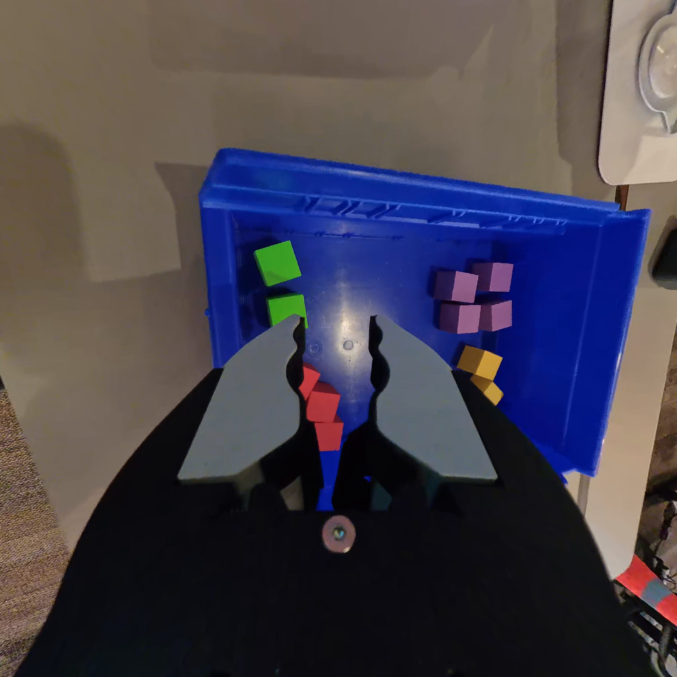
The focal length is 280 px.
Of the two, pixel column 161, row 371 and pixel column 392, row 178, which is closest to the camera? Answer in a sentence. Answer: Of pixel column 161, row 371 and pixel column 392, row 178, nearest the camera position is pixel column 392, row 178.
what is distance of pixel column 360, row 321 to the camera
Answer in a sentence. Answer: The estimated depth of pixel column 360, row 321 from the camera is 25 cm.
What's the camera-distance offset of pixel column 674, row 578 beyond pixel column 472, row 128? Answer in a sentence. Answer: Seen from the camera, pixel column 674, row 578 lies further off than pixel column 472, row 128 by about 208 cm.
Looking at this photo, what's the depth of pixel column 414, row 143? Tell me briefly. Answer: Pixel column 414, row 143 is at a depth of 24 cm.
